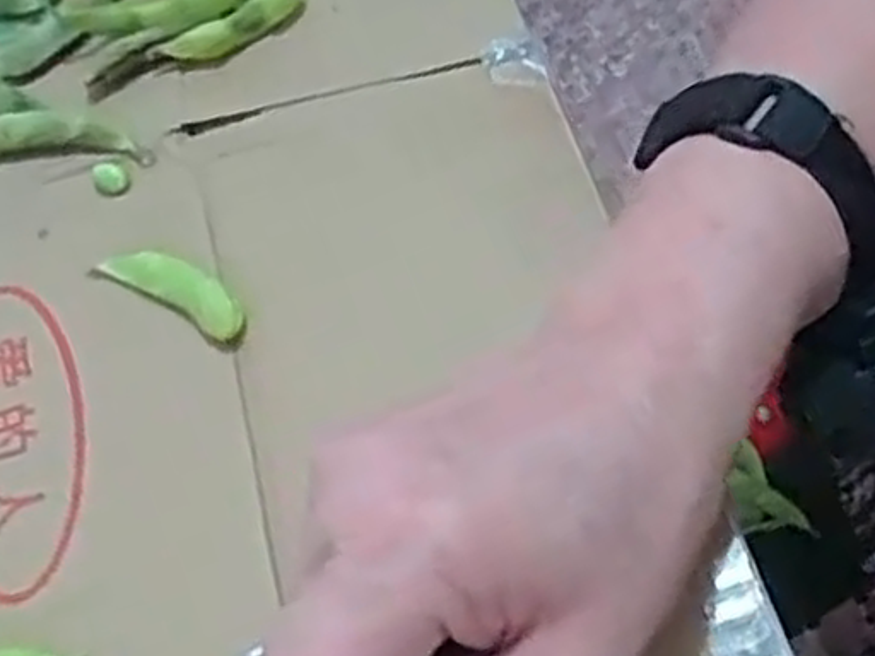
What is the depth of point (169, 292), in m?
0.336
